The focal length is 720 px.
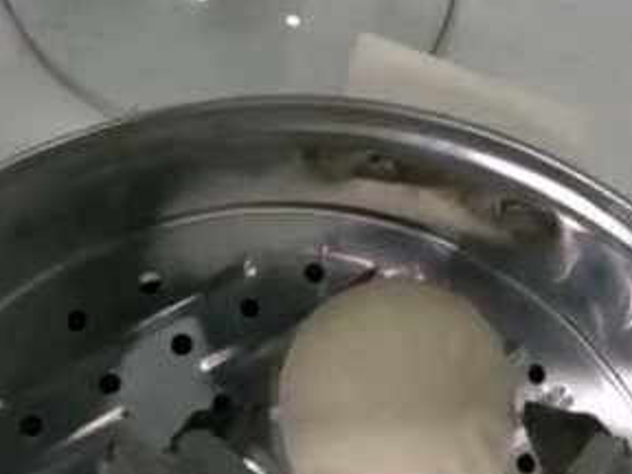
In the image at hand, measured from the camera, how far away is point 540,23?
18.05 inches

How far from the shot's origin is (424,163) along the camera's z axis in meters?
0.199

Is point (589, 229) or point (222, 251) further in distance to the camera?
point (222, 251)

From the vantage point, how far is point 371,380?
19.6cm

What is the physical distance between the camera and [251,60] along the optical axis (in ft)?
1.361

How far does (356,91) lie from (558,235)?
7.3cm

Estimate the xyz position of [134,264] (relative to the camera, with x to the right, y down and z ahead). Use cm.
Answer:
(-5.8, 0.9, 23.4)

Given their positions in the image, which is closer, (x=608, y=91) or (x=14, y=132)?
(x=14, y=132)

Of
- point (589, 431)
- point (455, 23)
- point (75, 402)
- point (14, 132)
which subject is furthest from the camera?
point (455, 23)

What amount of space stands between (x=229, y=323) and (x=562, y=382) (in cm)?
11.6

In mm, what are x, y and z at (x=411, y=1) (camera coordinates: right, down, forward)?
(59, -143, 436)

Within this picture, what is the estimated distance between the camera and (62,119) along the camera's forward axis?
0.397 m

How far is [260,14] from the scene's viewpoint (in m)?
0.423

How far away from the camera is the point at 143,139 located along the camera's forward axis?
0.175 m

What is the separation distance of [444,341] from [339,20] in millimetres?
277

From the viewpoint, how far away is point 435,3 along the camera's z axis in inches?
17.33

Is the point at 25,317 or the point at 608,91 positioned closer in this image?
the point at 25,317

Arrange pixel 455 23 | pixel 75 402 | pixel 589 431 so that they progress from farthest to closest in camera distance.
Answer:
pixel 455 23
pixel 75 402
pixel 589 431

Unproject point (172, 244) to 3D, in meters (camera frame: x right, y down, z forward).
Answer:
(-0.046, 0.003, 0.237)

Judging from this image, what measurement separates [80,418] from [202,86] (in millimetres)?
233

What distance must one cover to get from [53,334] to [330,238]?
9.3cm

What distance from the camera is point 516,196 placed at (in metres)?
0.199
